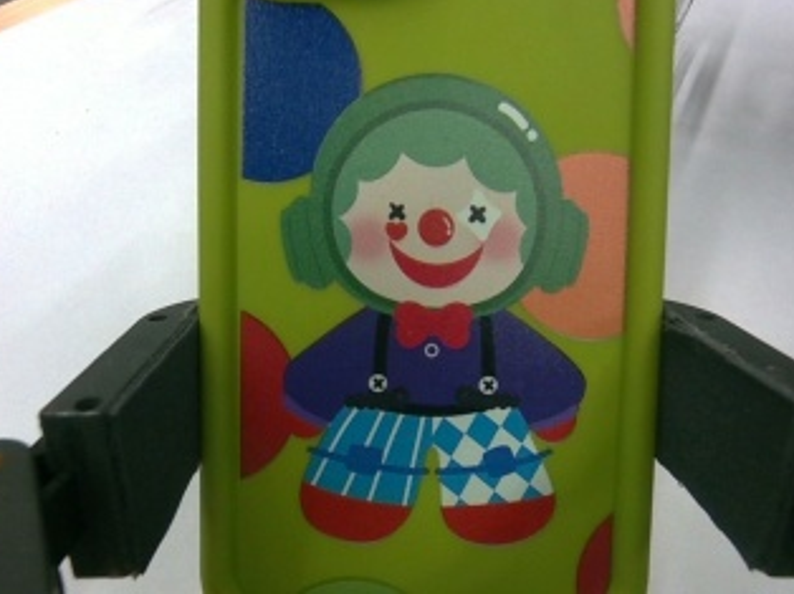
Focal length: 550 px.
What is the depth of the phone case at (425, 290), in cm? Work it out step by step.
True size ~ 6.9 cm
Edges: (201, 290), (661, 290)
Apparent size = 661 - 201 = 460 px
Distance = focal length * true size / apparent size = 550 * 6.9 / 460 = 8.2 cm
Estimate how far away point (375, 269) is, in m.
0.082
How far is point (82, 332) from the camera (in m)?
0.189
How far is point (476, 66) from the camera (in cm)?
8.0
